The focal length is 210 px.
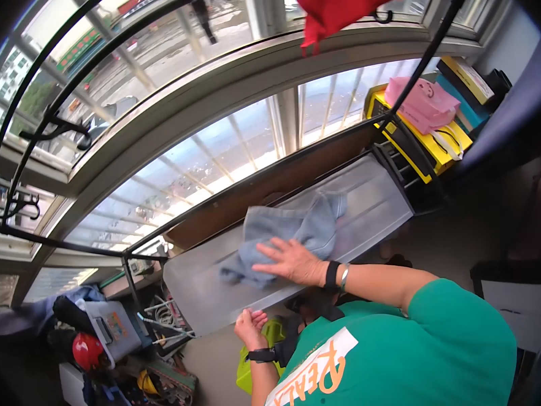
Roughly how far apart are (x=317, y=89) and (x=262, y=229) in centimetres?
130.2

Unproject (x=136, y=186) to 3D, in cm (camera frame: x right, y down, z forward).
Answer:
(-42.3, -5.7, 55.9)

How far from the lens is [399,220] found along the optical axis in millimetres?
509

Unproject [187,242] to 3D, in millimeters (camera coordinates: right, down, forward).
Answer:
(-290, 134, 672)

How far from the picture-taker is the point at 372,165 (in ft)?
1.901

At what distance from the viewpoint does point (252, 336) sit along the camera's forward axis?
0.420 m

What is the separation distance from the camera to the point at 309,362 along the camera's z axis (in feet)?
0.716

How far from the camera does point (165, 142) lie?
0.350m

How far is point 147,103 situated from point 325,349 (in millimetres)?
448

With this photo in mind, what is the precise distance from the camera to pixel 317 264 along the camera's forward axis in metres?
0.424

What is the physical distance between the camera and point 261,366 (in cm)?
35.9

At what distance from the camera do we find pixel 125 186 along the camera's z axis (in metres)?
0.538

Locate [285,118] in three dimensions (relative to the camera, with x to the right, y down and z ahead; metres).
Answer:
(0.040, -0.233, 0.537)

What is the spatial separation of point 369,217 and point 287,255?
314 millimetres

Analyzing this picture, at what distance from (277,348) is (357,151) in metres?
0.626

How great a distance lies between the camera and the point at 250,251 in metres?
0.464

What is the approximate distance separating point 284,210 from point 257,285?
0.679 ft
